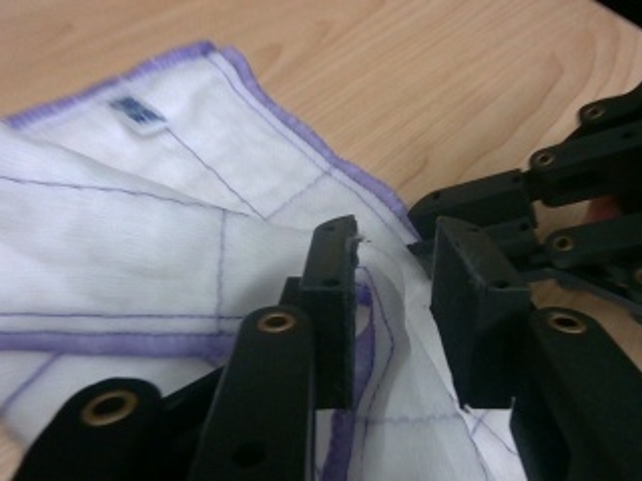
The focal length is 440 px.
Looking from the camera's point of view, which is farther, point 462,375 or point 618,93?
point 618,93

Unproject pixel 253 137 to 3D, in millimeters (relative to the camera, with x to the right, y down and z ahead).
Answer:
(-27, -42, 179)

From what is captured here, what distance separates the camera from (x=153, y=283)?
119 mm

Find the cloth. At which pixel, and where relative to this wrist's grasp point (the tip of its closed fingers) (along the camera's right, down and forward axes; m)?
[133, 229], offset (-0.070, -0.011, 0.012)

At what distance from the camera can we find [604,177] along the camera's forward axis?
0.420ft

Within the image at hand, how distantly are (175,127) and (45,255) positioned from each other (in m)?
0.08

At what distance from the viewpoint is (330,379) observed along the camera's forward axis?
0.08 m

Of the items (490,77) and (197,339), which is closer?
(197,339)

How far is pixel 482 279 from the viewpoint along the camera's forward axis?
73mm

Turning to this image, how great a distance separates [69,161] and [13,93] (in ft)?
0.25

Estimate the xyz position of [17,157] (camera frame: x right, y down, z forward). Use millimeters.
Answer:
(-80, -22, 121)

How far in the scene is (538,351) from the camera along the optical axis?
6.3 centimetres

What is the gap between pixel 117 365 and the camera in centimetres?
11.0

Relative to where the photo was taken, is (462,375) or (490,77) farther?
(490,77)

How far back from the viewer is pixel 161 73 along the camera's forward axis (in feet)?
0.62

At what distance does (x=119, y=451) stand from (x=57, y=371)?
6.6cm

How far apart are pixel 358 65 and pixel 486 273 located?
6.71 inches

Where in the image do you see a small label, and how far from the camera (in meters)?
[139, 111], 0.177 meters

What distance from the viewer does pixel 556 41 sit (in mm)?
259
